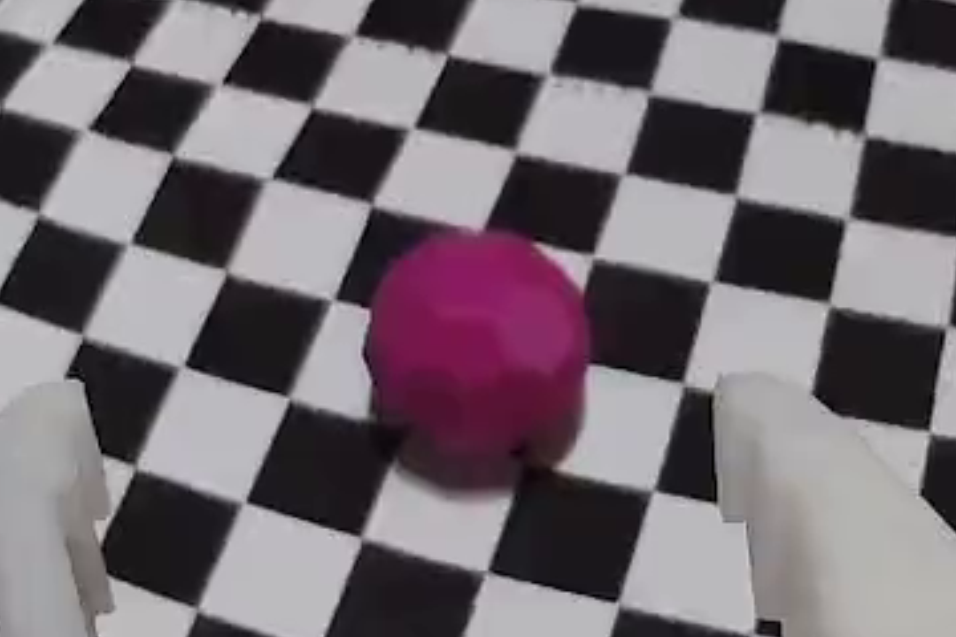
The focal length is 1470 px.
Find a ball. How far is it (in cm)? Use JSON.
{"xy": [479, 351], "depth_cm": 20.2}
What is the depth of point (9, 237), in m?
0.248
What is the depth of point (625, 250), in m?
0.248
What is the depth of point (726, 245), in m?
0.248
